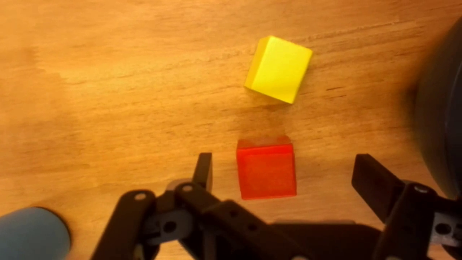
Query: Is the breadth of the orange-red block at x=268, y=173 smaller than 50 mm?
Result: yes
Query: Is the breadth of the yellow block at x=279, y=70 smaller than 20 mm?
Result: no
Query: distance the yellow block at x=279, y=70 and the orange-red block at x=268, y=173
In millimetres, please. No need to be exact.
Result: Around 65 mm.
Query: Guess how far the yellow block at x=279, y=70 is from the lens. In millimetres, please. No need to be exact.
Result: Somewhere near 161 mm.
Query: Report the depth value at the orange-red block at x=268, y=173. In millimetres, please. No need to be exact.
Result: Depth: 172 mm.
